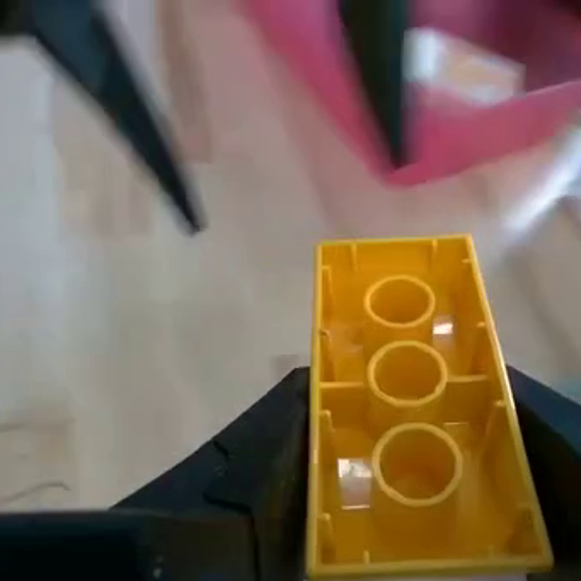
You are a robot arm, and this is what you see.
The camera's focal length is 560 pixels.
Are my fingertips within 0.5 inches of the yellow block at pixel (421,510)?
1: No 2: Yes
=> 1
